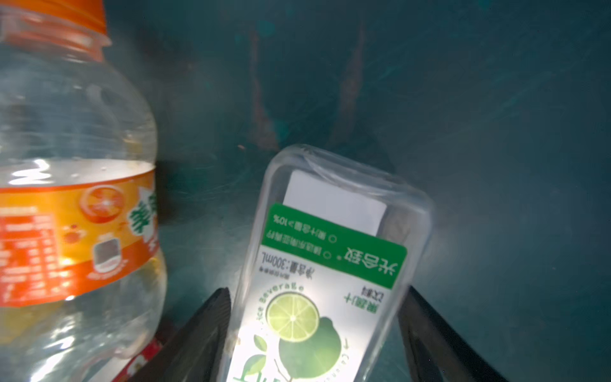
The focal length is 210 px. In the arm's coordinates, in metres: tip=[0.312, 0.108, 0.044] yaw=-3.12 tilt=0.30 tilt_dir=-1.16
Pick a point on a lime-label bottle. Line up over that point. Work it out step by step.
Lime-label bottle: at (330, 264)
Where the gripper would land: (304, 299)
Error right in the picture ≈ 0.011 m
Error up in the picture ≈ 0.028 m
Picture right, in the arm's axes = (cos(yaw), sin(yaw)) = (cos(-3.12), sin(-3.12)) = (-1.000, -0.022)
Picture up, in the arm's axes = (-sin(yaw), cos(yaw)) = (0.022, -1.000)
Move = error right * picture right + error up * picture up = 0.011 * (-1.000, -0.022) + 0.028 * (0.022, -1.000) = (-0.010, -0.028) m
Goal = tip + move = (0.312, 0.108) + (-0.010, -0.028) = (0.302, 0.080) m
Length of the move = sqrt((-0.010)^2 + (-0.028)^2) = 0.030 m
Already lined up (within 0.02 m)? 0.030 >= 0.02, so no
